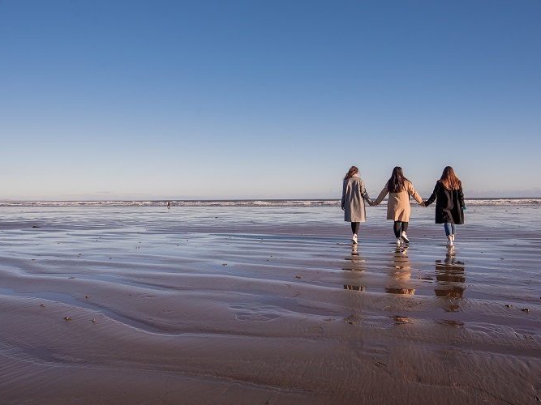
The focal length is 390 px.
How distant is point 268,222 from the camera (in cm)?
2003

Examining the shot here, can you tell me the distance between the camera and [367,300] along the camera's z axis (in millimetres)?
4593

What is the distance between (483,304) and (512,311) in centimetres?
32

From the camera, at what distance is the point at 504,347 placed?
3.08 m

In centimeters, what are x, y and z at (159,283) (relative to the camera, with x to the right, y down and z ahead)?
(-165, 121, 574)

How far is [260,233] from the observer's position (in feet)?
46.2

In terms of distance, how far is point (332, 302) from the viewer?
4.53m

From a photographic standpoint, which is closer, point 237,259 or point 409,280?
point 409,280

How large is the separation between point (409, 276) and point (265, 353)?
12.1 ft

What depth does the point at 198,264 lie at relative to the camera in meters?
7.42

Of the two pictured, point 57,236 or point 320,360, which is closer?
point 320,360

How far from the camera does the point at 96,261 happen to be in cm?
787

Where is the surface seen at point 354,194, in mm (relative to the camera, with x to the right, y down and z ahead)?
(2422, -218, 11180)

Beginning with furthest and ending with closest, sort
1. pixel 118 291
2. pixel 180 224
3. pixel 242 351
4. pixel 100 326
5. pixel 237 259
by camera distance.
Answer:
pixel 180 224 → pixel 237 259 → pixel 118 291 → pixel 100 326 → pixel 242 351

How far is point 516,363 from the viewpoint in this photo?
9.19 feet

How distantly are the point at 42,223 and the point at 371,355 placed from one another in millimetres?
21419

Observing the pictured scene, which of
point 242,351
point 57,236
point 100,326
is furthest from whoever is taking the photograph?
point 57,236

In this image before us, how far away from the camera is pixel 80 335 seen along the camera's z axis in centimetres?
355

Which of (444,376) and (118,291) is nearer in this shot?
(444,376)

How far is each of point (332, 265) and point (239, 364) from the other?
4.55m

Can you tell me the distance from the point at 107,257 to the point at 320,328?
243 inches

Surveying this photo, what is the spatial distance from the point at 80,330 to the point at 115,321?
33 centimetres

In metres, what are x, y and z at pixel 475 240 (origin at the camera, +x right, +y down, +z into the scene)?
(6.05, 1.12, 11.36)
